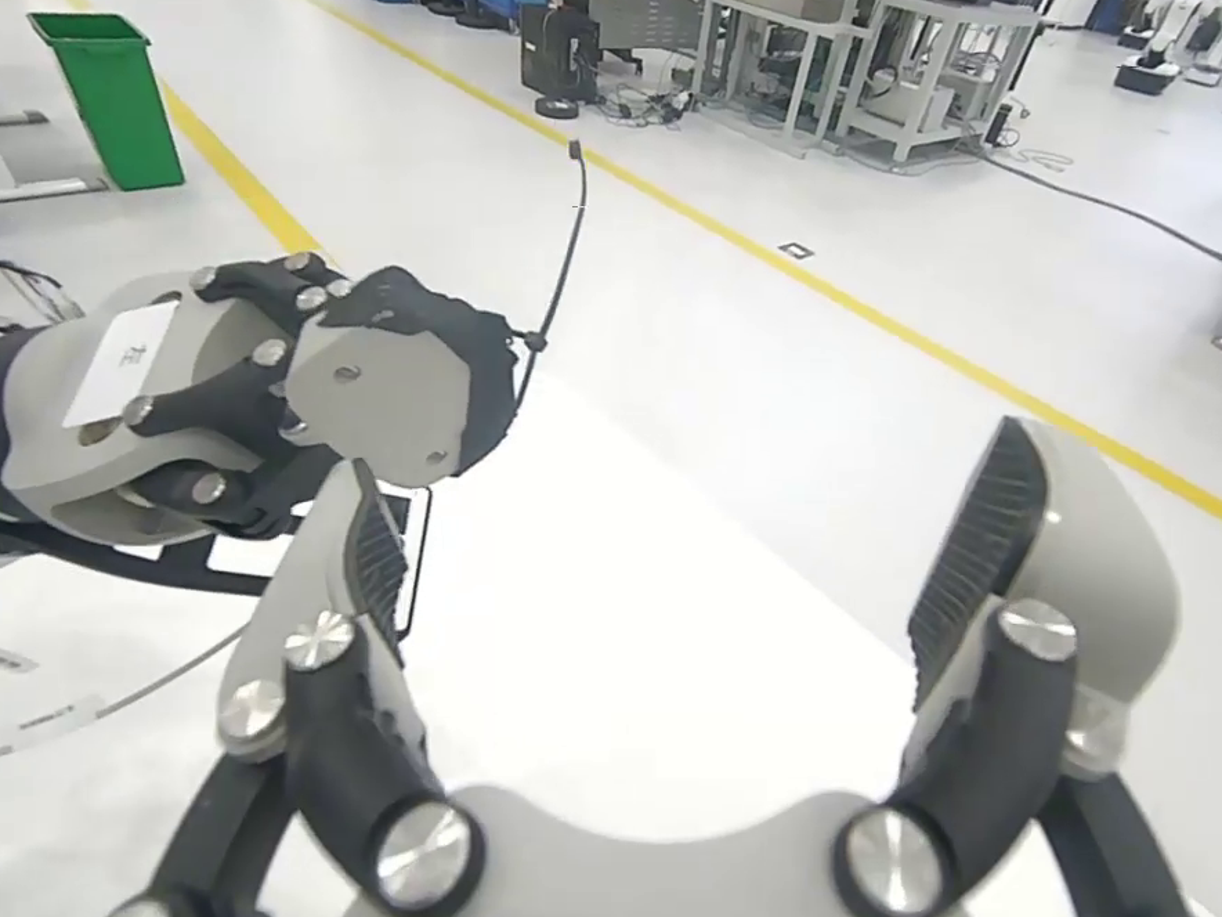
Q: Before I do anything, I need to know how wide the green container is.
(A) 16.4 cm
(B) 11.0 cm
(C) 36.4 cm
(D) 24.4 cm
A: (D) 24.4 cm
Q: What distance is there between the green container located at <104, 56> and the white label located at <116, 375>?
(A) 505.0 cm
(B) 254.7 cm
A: (B) 254.7 cm
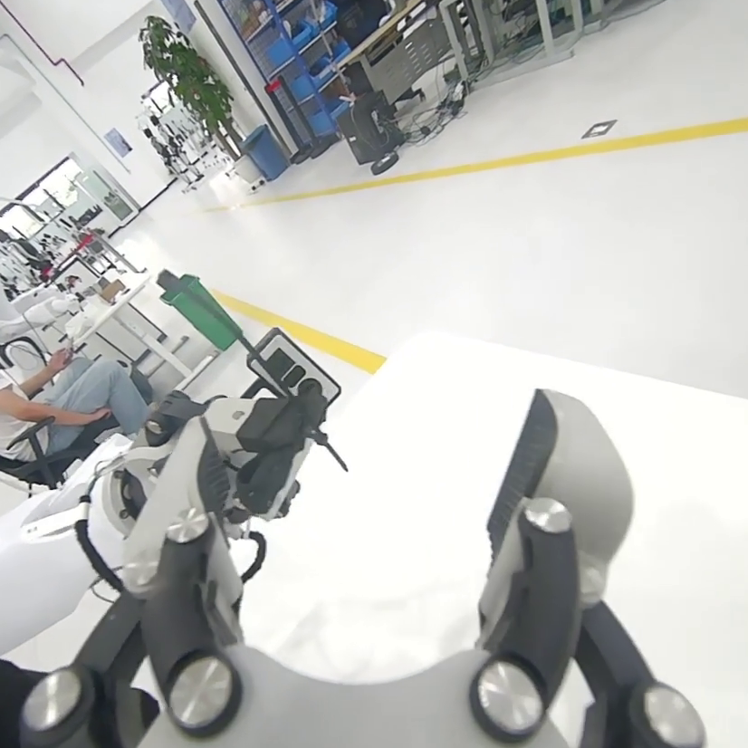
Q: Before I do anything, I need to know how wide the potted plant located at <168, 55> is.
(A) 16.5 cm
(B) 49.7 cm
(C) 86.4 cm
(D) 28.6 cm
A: (B) 49.7 cm
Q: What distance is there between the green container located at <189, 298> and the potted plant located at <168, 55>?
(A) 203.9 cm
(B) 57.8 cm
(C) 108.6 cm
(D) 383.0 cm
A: (D) 383.0 cm
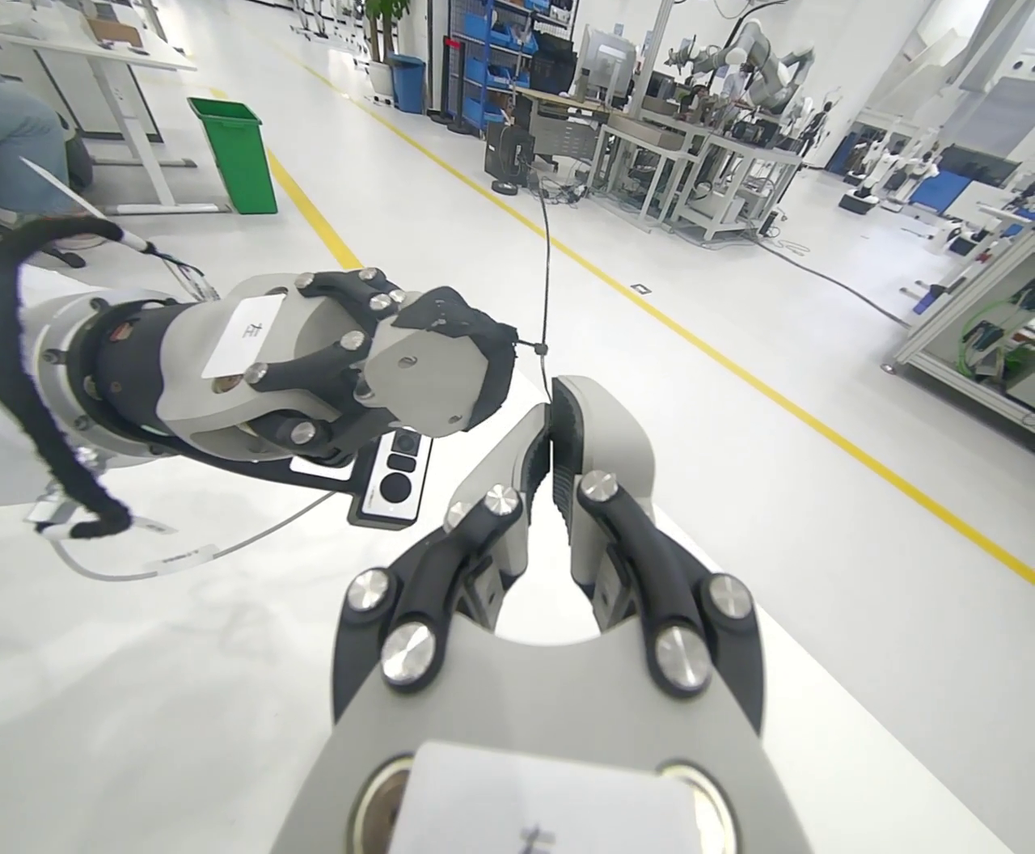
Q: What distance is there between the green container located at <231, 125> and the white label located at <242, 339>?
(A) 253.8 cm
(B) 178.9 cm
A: (A) 253.8 cm
